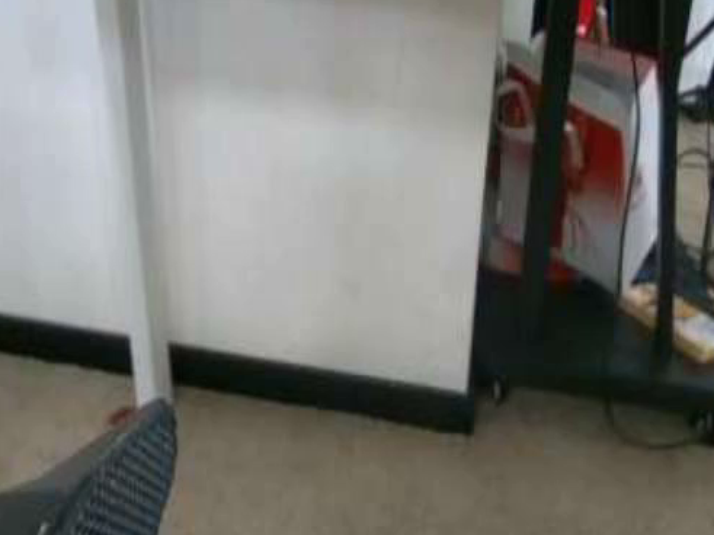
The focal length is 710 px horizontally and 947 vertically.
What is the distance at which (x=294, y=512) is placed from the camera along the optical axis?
2.801ft

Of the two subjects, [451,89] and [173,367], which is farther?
[173,367]

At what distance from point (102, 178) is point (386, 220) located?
1.271ft

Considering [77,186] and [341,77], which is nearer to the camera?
[341,77]

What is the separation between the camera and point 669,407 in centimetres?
98.8

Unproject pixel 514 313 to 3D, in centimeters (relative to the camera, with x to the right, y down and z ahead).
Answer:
(25.4, 5.7, 111.0)

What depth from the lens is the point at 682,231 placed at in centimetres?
174.5

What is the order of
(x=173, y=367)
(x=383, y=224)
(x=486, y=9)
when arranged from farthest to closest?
(x=173, y=367), (x=383, y=224), (x=486, y=9)

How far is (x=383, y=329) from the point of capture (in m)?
0.98

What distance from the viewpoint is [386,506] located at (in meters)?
0.86

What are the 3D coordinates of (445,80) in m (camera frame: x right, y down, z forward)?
(0.112, -0.166, 0.868)

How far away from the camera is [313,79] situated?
0.90 m

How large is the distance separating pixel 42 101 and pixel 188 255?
237mm

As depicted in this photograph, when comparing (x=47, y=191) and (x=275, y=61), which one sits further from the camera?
(x=47, y=191)

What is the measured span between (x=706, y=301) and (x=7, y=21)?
1.10 meters

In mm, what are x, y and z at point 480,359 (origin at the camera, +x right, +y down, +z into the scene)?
(185, 103, 1024)

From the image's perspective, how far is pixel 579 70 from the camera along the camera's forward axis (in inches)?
40.61

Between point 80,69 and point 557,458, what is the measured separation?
2.431 ft

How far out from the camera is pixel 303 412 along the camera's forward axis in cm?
101.2

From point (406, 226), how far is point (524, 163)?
28.4 centimetres

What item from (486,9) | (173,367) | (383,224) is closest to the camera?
(486,9)

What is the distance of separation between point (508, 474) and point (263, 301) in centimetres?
37.7

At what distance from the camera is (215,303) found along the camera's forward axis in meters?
1.01
